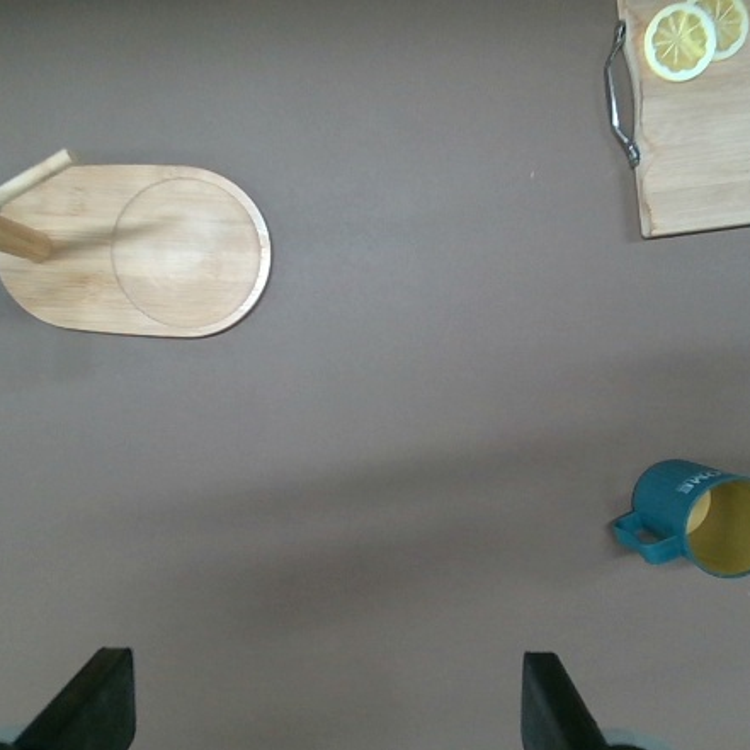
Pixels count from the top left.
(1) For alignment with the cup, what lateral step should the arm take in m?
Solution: 0.259m to the right, more or less.
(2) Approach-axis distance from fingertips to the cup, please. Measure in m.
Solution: Approx. 0.348m.
